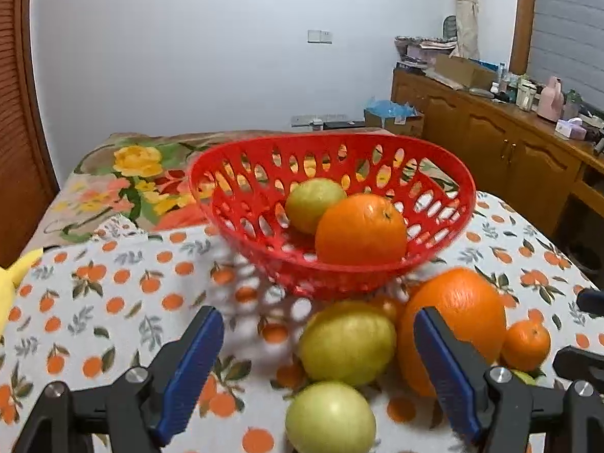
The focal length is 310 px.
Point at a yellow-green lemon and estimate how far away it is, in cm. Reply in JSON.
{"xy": [347, 342], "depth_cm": 17.6}
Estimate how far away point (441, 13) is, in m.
1.871
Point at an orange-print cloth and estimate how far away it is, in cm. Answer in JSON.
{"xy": [144, 298], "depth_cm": 25.4}
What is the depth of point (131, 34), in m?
1.388
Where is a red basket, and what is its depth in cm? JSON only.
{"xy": [241, 190], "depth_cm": 31.3}
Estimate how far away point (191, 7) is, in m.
1.435
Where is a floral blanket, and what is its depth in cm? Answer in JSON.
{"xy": [129, 180], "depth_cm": 93.0}
